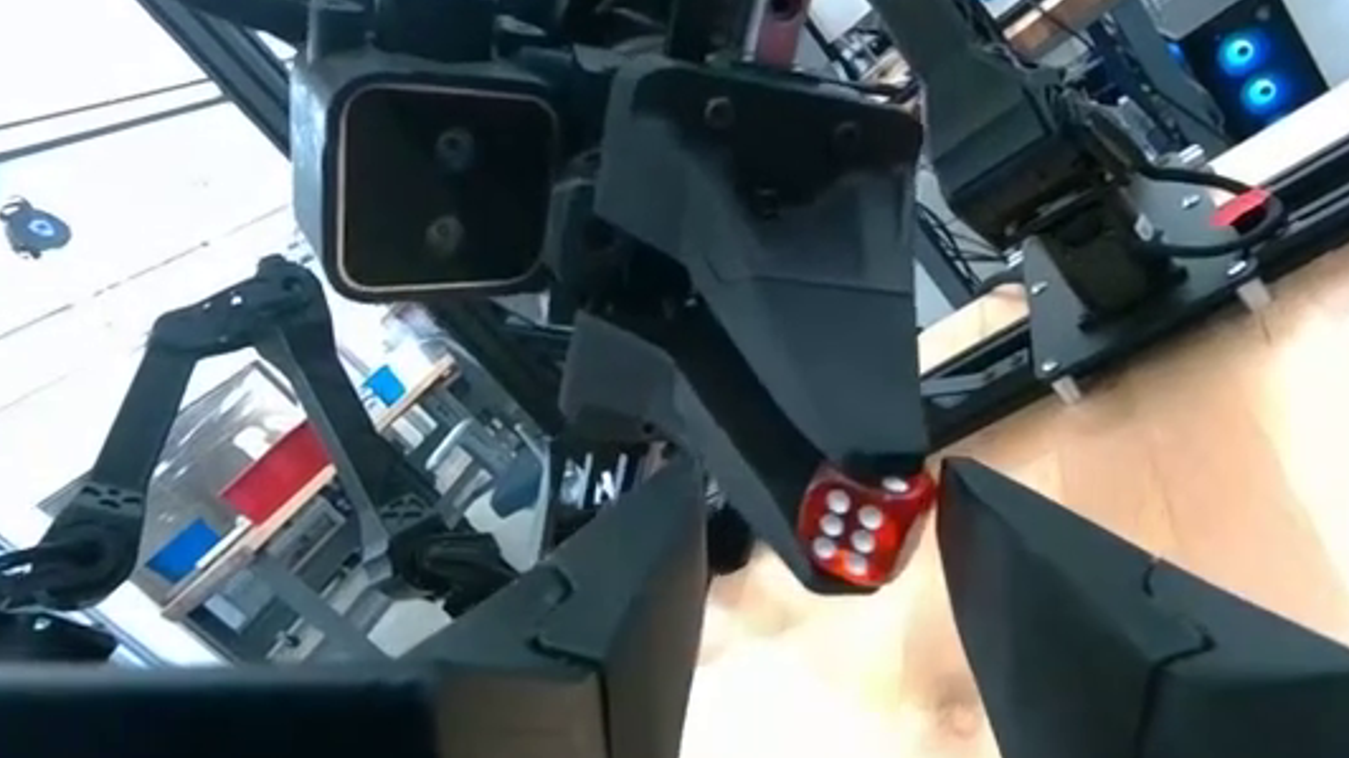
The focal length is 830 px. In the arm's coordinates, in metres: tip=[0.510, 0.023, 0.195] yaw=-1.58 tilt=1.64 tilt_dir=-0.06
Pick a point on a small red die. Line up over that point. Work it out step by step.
Small red die: at (865, 531)
Spot straight below the gripper: (852, 512)
Offset right in the picture ≈ -0.001 m
Offset up in the picture ≈ 0.001 m
Picture right, in the arm's axes = (cos(yaw), sin(yaw)) = (cos(-1.58), sin(-1.58)) = (-0.009, -1.000)
Picture up, in the arm's axes = (-sin(yaw), cos(yaw)) = (1.000, -0.009)
Move = offset right · picture right + offset up · picture up = -0.001 · (-0.009, -1.000) + 0.001 · (1.000, -0.009) = (0.001, 0.001) m
Goal = tip + move = (0.510, 0.023) + (0.001, 0.001) = (0.511, 0.024) m
Distance to move = √(0.001² + 0.001²) = 0.001 m
Lined up already (within 0.02 m)? 0.001 < 0.02, so yes
